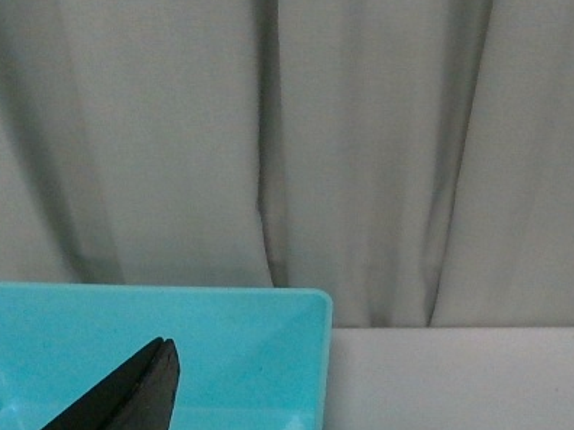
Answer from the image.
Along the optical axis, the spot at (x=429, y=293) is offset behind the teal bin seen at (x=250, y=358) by 3 in.
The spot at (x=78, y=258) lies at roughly 18 in from the camera.
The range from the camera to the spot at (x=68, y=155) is 16 in.
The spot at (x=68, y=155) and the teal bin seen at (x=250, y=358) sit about 7 in from each other.
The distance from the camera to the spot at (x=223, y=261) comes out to 17 in.
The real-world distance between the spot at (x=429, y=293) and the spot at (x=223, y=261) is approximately 6 in.
